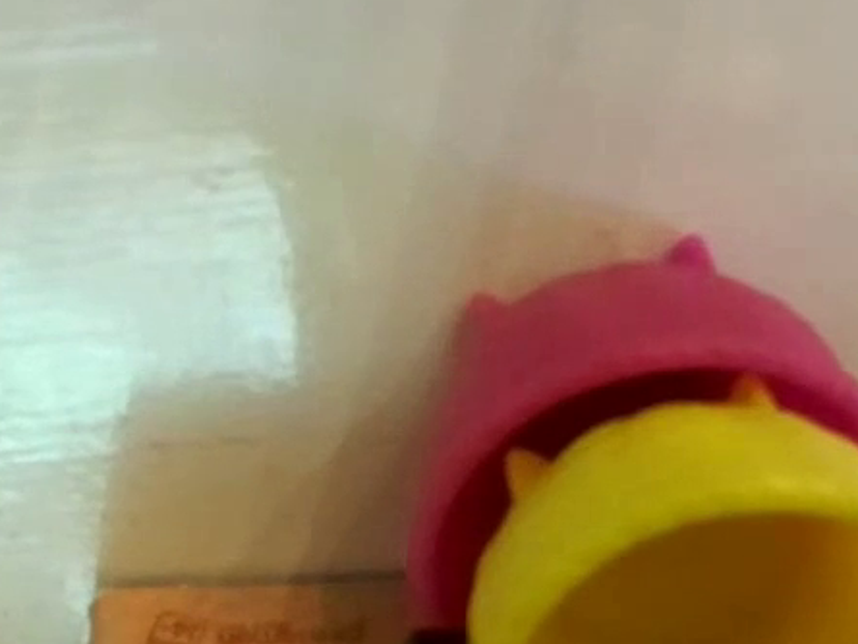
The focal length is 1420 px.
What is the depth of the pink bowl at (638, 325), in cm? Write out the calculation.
Physical size ~ 4.9 cm
Edge pixels: (420, 479), (824, 340)
Apparent size = sqrt((824 - 420)**2 + (479 - 340)**2) = 427 px
Distance from the camera = focal length * physical size / apparent size = 1420 * 4.9 / 427 = 16.3 cm
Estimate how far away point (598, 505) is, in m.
0.14
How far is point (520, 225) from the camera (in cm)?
17.5
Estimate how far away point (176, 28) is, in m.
0.15
